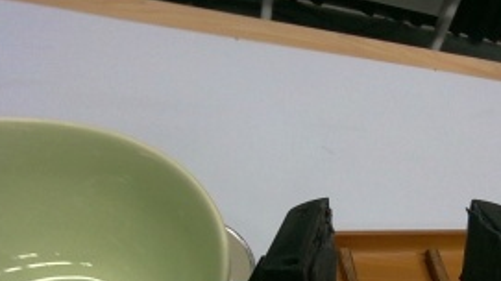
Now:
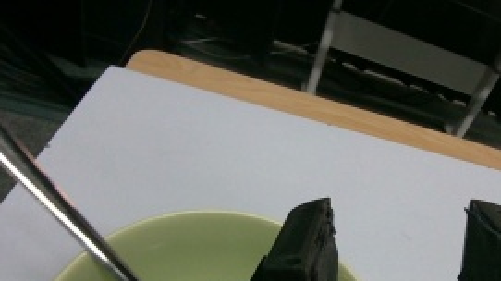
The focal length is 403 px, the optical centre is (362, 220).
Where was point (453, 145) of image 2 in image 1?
[397, 52]
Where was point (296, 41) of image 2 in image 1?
out of view
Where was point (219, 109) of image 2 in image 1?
[88, 30]
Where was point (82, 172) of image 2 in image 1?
out of view
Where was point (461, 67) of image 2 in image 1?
out of view
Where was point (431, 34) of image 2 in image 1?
out of view
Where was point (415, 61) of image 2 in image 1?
out of view
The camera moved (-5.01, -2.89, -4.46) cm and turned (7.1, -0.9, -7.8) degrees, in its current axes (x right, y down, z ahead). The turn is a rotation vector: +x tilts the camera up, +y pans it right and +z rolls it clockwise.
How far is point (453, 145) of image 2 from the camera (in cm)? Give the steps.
Match in image 1: (397, 52)
Lens distortion: small
With the camera's turn undone = (397, 52) rotated by (-7.1, 0.9, 7.8) degrees = (420, 114)
Shift in x = 420 − 453 = -33 px
Pixels from centre = 420 − 362 = 58 px
Depth = (focal length × move right − pixels from centre × move ahead) / shift = (403 × (-5.01) − 58 × (-4.46)) / (-33) = (-2019.03 − (-258.68)) / (-33) = -1760.35 / (-33) = 53.3 cm
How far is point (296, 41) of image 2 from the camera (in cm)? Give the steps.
Match in image 1: out of view, so can't triangulate
Depth by eye ≈ 169.8 cm
